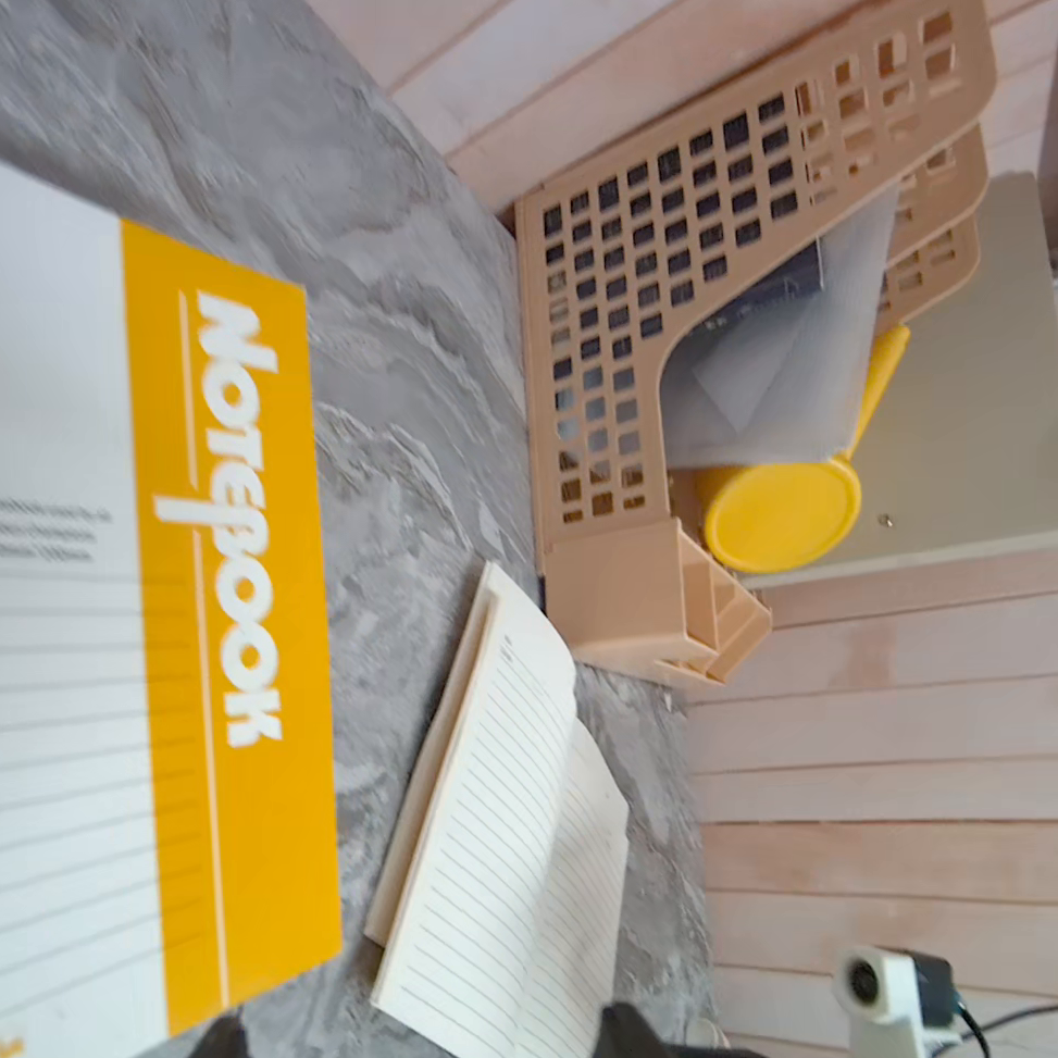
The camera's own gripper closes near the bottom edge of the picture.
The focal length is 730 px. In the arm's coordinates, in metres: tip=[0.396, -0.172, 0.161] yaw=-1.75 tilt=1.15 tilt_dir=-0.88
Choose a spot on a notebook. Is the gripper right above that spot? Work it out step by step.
Notebook: pixel (492, 919)
Going straight down, the gripper lands at: (8, 975)
Gap right in the picture ≈ 0.245 m
Gap up in the picture ≈ -0.001 m
Picture right, in the arm's axes = (cos(yaw), sin(yaw)) = (cos(-1.75), sin(-1.75)) = (-0.178, -0.984)
Picture up, in the arm's axes = (-sin(yaw), cos(yaw)) = (0.984, -0.178)
Move = gap right × picture right + gap up × picture up = 0.245 × (-0.178, -0.984) + (-0.001) × (0.984, -0.178) = (-0.045, -0.241) m
New position = tip + move = (0.396, -0.172) + (-0.045, -0.241) = (0.351, -0.413) m
Distance to move = √((-0.045)² + (-0.241)²) = 0.245 m
Lined up (within 0.02 m)? 0.245 ≥ 0.02, so no
